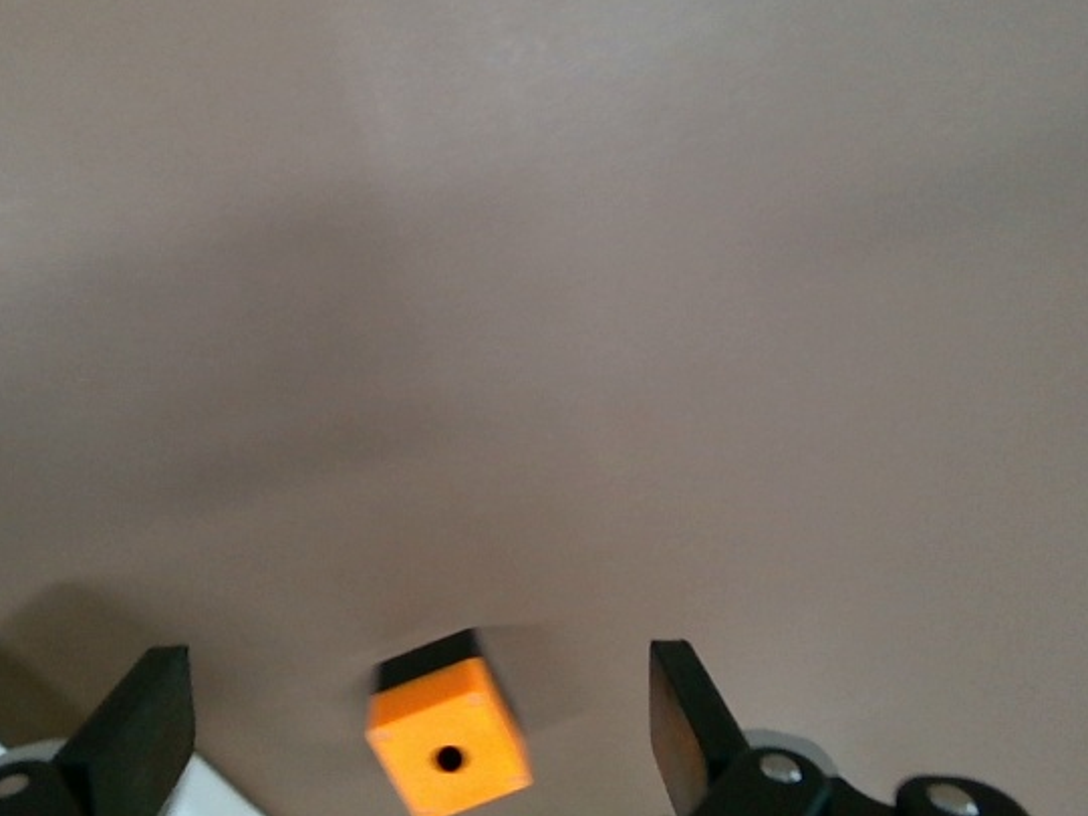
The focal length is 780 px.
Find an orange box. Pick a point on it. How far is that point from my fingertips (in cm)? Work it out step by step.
Where the fingertips would meet: at (421, 653), depth ≈ 16.4 cm
Orange box: at (442, 734), depth ≈ 46.3 cm
Forward = object depth - fingertip depth = 46.3 - 16.4 = 29.9 cm
Right of the fingertips ≈ -0.7 cm
Down from the fingertips ≈ 15.8 cm
Straight-line distance = √(forward² + right² + down²) = √(29.9² + (-0.7)² + 15.8²) = 33.8 cm
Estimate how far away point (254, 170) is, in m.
0.42
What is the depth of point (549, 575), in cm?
50.7
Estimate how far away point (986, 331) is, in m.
0.47
